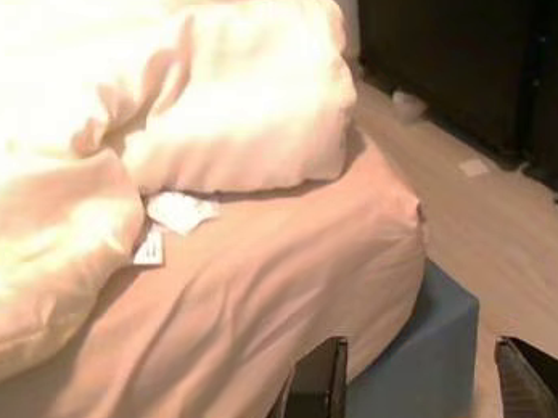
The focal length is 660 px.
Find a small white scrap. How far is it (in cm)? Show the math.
Location: (177, 211)
Endpoints: (146, 203), (205, 220)
Span in the image = √((205 - 146)² + (220 - 203)²) = 61 px
Actual span ≈ 4.4 cm
Distance = focal length · actual span / span in the image = 660 · 4.4 / 61 = 47.6 cm
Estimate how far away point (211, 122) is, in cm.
46.4
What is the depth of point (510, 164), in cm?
127.0
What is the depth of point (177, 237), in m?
0.46
